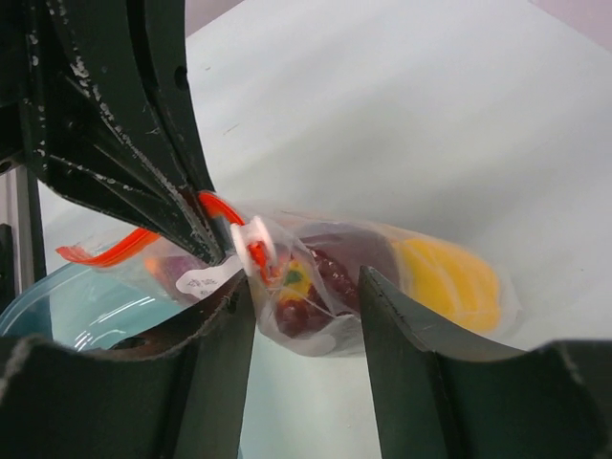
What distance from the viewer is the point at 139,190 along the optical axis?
0.164 metres

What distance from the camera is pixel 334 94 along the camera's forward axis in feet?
1.555

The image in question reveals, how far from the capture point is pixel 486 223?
13.77 inches

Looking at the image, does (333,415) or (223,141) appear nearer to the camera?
(333,415)

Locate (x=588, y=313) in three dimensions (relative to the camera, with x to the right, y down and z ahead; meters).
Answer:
(0.223, 0.065, 0.296)

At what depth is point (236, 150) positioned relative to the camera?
0.485 metres

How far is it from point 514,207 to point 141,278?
1.057 feet

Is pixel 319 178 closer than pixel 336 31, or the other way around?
pixel 319 178

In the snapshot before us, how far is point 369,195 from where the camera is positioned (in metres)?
0.400

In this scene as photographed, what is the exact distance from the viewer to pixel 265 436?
33.1cm

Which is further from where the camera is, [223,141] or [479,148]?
[223,141]

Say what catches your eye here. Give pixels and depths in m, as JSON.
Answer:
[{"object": "slider", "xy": [251, 244], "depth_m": 0.160}]

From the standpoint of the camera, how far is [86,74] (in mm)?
117

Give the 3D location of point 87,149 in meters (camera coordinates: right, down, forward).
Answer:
(-0.094, -0.035, 0.157)

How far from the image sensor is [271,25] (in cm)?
57.2

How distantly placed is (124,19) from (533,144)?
37.4 cm

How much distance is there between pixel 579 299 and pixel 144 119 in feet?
1.113

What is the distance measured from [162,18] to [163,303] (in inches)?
13.53
